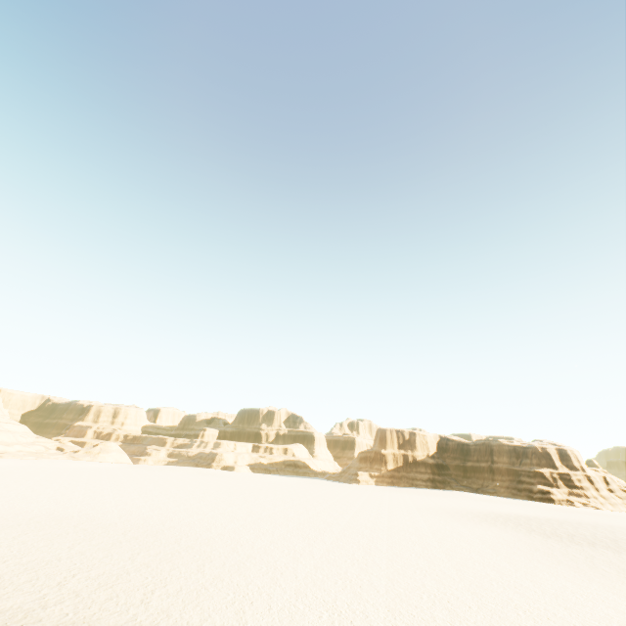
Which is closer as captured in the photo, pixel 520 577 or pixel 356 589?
pixel 356 589

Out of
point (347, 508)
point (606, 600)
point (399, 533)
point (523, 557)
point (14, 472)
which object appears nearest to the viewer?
point (606, 600)

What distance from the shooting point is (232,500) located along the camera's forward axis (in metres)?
36.9

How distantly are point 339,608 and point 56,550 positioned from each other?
14.2 m

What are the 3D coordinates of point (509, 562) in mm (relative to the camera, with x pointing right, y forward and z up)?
(12561, 20047, -16006)

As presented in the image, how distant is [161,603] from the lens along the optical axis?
11.0 m

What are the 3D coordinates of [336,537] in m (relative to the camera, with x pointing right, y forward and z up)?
(1.76, 22.95, -16.46)

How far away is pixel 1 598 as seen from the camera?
10.5 metres

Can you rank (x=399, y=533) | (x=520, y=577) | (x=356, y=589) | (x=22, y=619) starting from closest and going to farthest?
(x=22, y=619)
(x=356, y=589)
(x=520, y=577)
(x=399, y=533)

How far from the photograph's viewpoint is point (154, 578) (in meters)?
13.1

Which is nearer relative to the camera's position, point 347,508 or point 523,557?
point 523,557

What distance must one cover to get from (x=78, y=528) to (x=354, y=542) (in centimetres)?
1791

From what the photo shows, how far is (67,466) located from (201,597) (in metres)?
71.6

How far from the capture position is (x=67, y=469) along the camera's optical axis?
58875 millimetres

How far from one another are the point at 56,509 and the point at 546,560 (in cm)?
3613

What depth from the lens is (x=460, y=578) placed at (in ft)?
53.4

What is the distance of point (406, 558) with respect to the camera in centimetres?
1898

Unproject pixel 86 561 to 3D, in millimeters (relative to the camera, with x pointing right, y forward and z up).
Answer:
(-10315, 14258, -11339)

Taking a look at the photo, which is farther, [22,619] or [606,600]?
[606,600]

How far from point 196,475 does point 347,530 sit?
53.9 meters

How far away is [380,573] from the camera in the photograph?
52.5 feet

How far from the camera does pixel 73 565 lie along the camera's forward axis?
1369cm

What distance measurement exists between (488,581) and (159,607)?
15.8 metres
